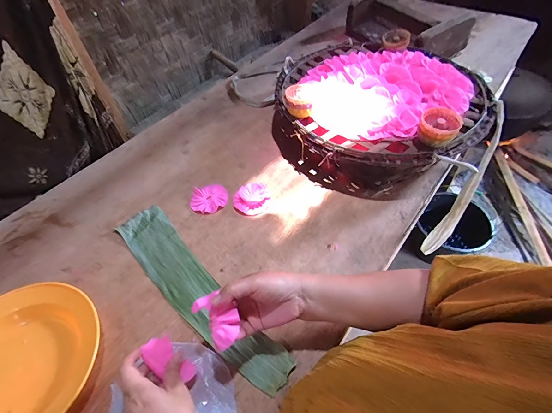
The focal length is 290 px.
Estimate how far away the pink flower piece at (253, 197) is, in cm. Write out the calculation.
Endpoints: (233, 199), (270, 199)
True span: about 7.3 cm
Apparent span = 270 - 233 = 37 px
Distance = focal length * true span / apparent span = 290 * 7.3 / 37 = 57.2 cm
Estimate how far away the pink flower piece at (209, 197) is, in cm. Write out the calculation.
Endpoints: (190, 199), (228, 199)
True span: about 7.6 cm
Apparent span = 228 - 190 = 38 px
Distance = focal length * true span / apparent span = 290 * 7.6 / 38 = 58.0 cm
